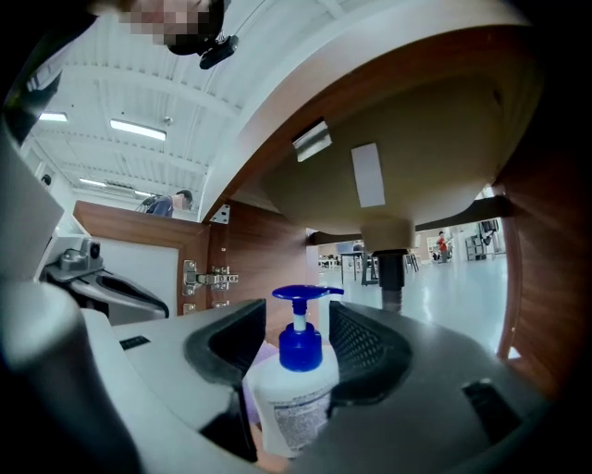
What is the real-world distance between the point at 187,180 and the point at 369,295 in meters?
5.14

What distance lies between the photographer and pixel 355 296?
45.48 inches

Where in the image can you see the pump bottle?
[290, 390]

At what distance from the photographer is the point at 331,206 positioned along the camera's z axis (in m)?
0.17

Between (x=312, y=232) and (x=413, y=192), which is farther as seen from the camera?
(x=312, y=232)

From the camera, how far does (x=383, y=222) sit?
159 mm

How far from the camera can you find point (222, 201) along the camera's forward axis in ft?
0.51

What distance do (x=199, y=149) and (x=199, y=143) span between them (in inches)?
8.23

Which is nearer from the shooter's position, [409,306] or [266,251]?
[266,251]

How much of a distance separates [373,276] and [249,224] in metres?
1.96

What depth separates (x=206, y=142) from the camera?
2.26m

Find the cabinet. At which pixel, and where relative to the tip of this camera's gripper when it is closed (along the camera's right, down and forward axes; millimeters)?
(249, 249), offset (-105, -17, 216)

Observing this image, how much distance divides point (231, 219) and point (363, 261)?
1619 millimetres

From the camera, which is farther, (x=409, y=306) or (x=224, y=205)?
(x=409, y=306)

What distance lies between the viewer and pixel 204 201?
0.24m

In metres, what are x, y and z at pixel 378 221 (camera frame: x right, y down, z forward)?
(0.105, -0.016, 0.162)

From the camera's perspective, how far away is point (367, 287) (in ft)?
4.68

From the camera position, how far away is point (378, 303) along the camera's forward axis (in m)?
0.92

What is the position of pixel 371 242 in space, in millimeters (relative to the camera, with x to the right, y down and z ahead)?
(103, 11, 178)
